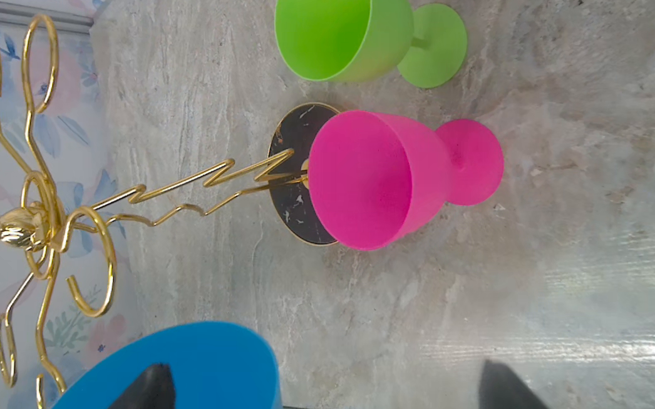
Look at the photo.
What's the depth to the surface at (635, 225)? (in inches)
12.4 in
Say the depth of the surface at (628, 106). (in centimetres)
30.4 cm
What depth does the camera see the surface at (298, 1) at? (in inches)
11.6 in
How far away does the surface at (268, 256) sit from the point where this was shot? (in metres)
0.584 m
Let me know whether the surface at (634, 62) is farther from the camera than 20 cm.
yes
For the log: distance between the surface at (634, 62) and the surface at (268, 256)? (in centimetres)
44.9 cm
